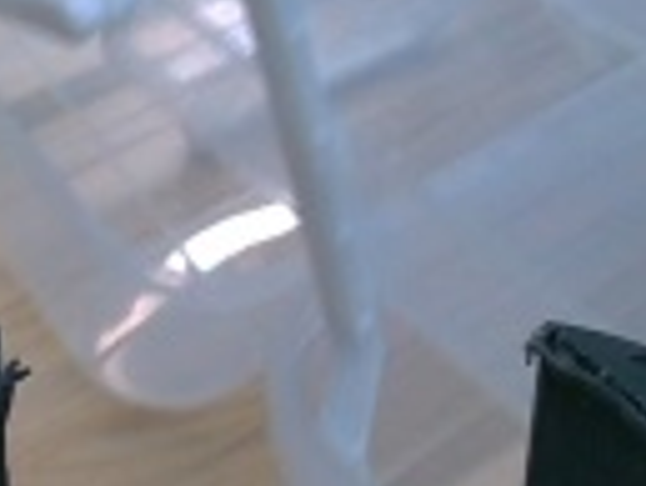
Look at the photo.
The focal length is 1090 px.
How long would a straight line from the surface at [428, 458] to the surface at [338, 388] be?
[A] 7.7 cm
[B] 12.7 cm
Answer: B
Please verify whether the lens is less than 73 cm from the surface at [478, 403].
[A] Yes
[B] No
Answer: A
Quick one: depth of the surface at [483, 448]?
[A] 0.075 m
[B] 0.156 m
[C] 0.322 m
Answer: C
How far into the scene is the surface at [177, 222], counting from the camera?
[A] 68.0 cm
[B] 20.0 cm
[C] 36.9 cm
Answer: C
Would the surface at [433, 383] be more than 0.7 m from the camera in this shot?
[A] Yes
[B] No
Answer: B
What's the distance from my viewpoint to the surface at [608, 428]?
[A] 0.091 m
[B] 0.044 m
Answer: A
